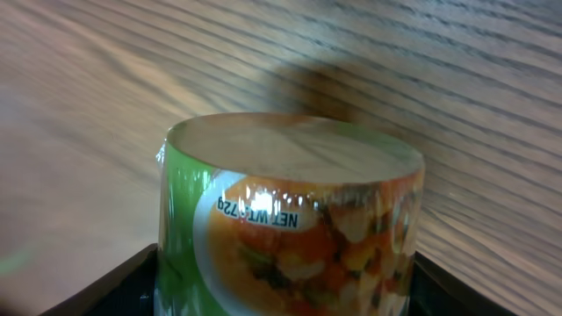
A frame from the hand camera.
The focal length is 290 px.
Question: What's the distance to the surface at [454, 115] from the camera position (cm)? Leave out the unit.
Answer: 13.2

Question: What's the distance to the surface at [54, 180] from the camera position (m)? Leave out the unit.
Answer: 0.216

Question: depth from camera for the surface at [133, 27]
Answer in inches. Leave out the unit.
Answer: 5.9

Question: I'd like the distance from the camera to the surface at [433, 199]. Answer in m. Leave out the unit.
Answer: 0.152

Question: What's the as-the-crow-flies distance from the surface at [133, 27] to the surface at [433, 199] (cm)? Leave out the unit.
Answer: 18.5

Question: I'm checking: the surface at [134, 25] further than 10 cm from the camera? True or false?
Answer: true

